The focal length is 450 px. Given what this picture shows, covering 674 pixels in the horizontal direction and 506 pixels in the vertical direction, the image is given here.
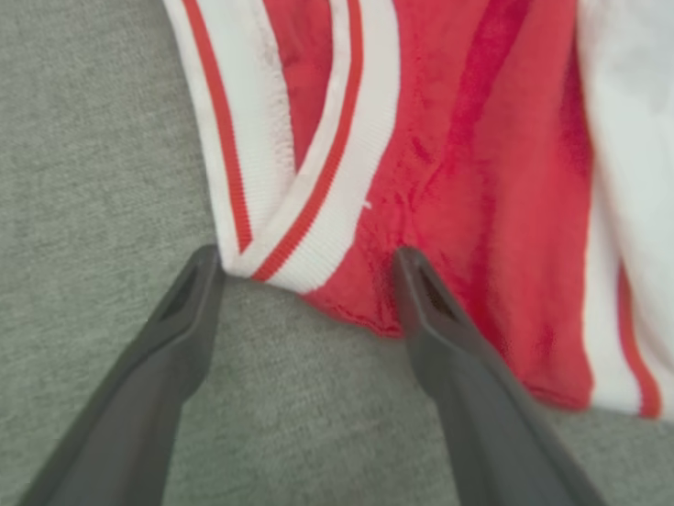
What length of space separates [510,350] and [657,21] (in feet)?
0.280

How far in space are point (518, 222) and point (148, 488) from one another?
0.087 meters

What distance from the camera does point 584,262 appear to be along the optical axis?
0.323ft

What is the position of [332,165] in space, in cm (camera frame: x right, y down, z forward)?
(-0.1, -2.1, 10.5)

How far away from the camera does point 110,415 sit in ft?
0.212

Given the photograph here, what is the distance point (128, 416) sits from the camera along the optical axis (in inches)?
2.58

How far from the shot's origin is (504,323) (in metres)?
0.098

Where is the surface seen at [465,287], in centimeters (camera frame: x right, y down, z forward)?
(2.9, 0.8, 10.4)

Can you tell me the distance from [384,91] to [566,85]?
0.144ft

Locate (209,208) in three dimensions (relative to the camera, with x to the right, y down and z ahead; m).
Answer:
(-0.031, -0.011, 0.110)

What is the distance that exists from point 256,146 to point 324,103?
0.065ft

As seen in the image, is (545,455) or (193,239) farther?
(193,239)

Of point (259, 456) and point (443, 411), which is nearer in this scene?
point (443, 411)

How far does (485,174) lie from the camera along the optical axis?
0.107 meters

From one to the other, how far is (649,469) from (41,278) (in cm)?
14.8

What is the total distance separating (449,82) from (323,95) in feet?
0.108

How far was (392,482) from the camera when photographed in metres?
0.100

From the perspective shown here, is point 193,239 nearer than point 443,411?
No

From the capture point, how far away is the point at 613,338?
0.311 ft

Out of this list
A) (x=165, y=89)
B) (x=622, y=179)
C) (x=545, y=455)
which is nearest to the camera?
(x=545, y=455)

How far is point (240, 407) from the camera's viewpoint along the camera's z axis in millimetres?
101

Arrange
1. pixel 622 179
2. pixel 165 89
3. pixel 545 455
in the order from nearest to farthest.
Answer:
pixel 545 455 < pixel 622 179 < pixel 165 89

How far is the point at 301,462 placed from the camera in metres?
0.100
